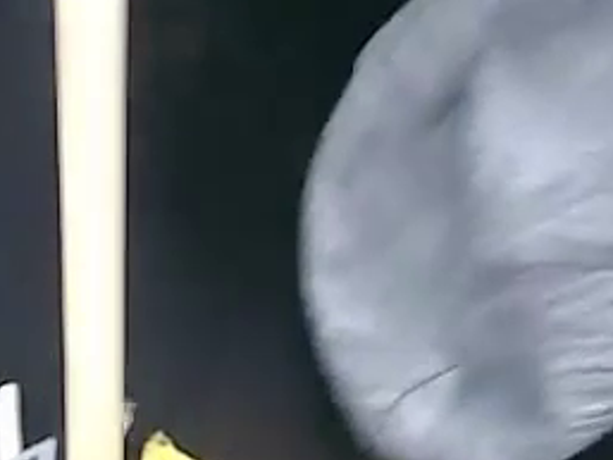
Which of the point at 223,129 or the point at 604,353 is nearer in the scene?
the point at 604,353

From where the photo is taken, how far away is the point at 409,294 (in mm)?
340

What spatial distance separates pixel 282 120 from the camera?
43.7 cm

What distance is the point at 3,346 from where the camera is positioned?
35.3 centimetres

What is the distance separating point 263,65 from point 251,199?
2.49 inches

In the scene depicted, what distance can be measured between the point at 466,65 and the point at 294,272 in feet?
0.373

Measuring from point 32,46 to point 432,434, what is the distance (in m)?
0.217

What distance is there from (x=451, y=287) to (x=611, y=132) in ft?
0.207

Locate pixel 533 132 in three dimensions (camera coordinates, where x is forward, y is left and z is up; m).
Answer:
(0.308, -0.061, 0.026)

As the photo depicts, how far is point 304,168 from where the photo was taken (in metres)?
0.430

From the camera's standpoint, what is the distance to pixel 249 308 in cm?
39.1

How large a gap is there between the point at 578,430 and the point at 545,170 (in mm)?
76

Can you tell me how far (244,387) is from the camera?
0.376m

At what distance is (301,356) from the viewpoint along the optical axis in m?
0.392

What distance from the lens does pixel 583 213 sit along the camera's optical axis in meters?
0.299

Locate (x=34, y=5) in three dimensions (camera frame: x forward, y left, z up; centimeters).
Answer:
(42.7, 10.9, 9.0)

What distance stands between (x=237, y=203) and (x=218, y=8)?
92 mm

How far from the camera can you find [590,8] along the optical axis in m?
0.308

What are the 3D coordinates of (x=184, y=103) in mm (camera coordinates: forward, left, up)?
(425, 48, 50)
